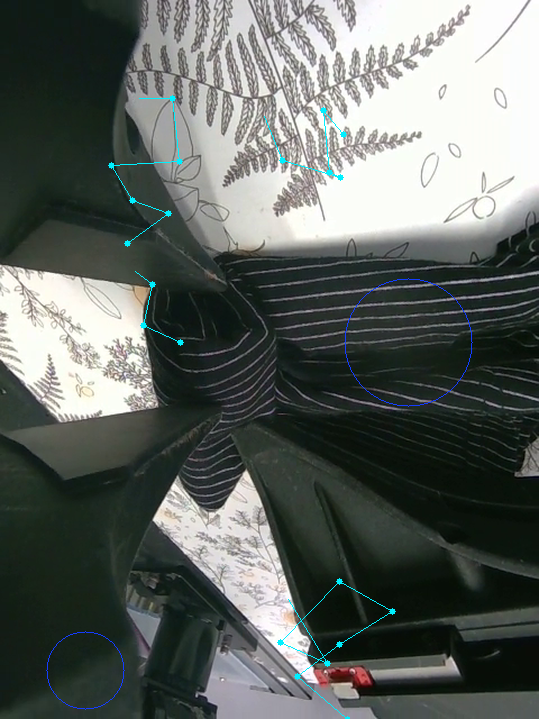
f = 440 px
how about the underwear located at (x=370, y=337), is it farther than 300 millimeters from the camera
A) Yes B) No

B

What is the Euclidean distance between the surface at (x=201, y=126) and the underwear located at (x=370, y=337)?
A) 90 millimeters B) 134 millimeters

A

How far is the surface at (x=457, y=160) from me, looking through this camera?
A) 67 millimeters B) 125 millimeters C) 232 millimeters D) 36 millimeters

B

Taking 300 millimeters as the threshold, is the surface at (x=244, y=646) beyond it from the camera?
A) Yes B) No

A

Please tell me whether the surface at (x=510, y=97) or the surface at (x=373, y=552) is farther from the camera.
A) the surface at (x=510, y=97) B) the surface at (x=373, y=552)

B

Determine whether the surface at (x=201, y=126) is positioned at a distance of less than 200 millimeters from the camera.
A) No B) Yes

B

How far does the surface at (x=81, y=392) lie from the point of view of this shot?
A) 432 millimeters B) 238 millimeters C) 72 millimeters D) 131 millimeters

B

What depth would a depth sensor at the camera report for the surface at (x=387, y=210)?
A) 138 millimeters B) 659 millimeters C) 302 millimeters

A

